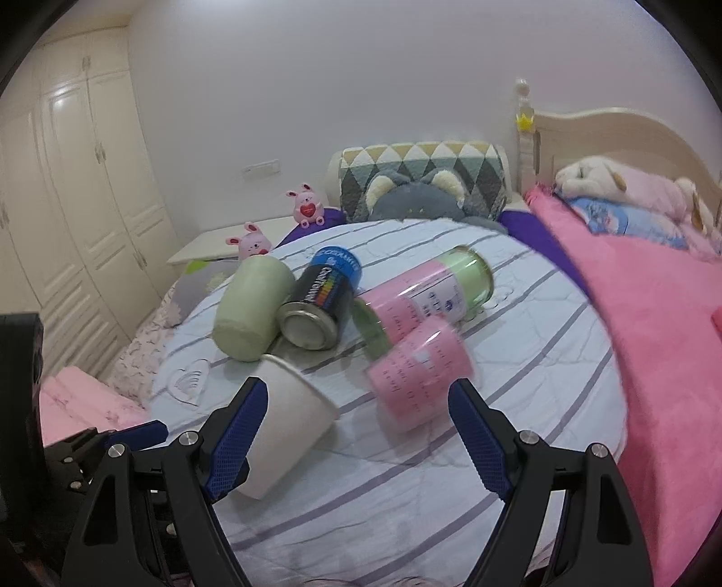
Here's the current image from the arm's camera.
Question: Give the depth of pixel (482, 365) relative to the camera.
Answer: 22.3 centimetres

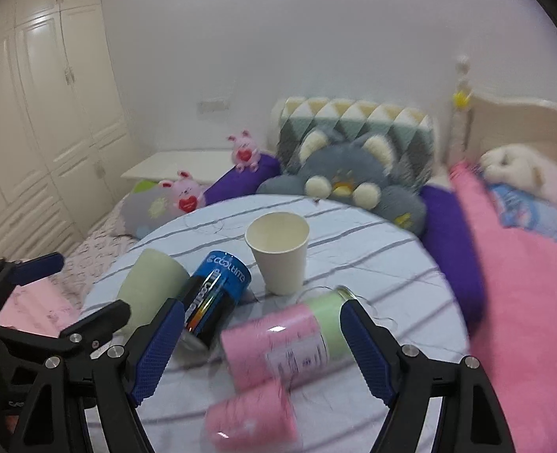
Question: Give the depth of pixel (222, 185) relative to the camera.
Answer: 83.5 centimetres

